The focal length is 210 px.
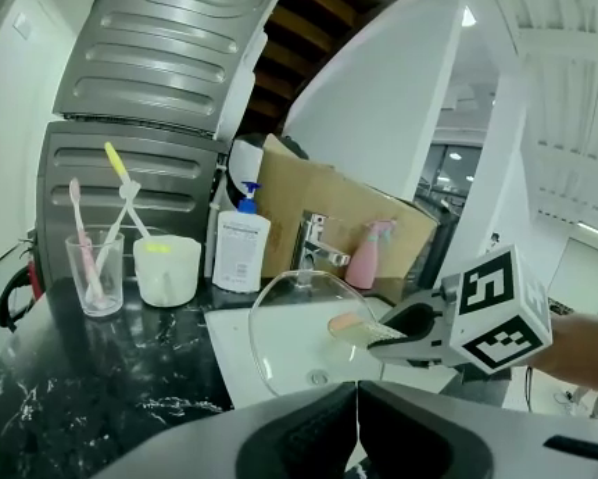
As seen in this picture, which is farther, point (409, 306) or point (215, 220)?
point (215, 220)

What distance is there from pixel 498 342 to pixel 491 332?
0.014 m

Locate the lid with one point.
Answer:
(299,325)

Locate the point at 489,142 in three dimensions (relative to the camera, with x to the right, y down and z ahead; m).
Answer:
(1.431, -0.875, 1.219)

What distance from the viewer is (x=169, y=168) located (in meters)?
0.572

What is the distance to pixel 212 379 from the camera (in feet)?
0.626

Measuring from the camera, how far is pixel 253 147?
1.319 m

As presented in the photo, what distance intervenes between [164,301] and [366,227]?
0.502 metres

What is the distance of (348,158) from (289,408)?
57.08 inches

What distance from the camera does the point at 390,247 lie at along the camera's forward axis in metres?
0.670

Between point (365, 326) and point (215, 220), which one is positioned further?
point (215, 220)

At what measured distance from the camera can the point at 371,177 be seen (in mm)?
1159

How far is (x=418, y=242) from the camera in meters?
0.734

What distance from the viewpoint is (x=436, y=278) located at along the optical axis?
150.8cm

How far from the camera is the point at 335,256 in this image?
1.265 ft

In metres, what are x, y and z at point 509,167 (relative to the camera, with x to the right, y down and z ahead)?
(1.507, -0.644, 1.081)

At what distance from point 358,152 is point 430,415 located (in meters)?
1.414

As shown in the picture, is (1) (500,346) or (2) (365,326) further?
(2) (365,326)
